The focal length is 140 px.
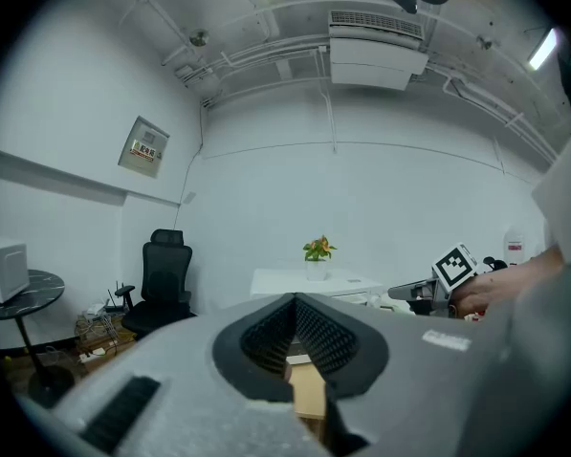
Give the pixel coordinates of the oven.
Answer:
[2, 270]

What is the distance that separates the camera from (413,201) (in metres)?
1.016

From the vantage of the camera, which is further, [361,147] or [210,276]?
[210,276]

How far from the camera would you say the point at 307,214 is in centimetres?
126.2

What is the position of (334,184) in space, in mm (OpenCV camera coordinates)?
(436, -399, 1218)

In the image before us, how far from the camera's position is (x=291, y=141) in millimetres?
1349

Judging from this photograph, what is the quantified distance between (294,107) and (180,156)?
1.478 metres

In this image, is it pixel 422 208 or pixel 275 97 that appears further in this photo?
pixel 275 97

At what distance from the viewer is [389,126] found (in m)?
1.090

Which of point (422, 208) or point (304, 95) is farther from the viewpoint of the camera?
point (304, 95)

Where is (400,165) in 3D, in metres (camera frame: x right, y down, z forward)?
(1.072, -0.584, 1.060)

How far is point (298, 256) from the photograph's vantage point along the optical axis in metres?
1.259

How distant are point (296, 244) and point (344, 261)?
0.448 metres

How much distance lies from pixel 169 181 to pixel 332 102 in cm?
205.1

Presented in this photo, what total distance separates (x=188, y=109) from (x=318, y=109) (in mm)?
1655

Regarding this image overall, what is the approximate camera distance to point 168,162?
1.306 m

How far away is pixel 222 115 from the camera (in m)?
1.615

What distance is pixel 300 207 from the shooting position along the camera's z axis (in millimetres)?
1281
